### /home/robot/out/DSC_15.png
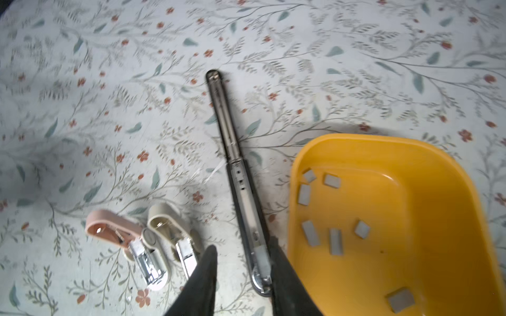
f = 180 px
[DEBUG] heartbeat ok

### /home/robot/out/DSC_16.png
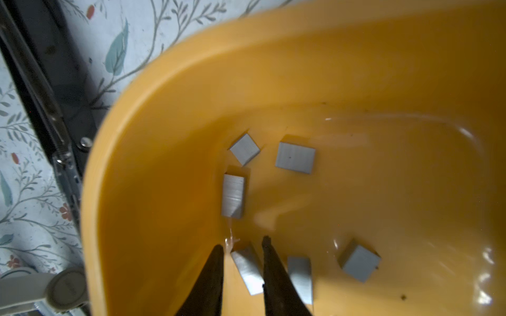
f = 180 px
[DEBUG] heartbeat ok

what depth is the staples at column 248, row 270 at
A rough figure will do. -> 10 cm.
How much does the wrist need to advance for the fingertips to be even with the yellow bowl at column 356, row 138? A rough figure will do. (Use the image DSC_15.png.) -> 11 cm.
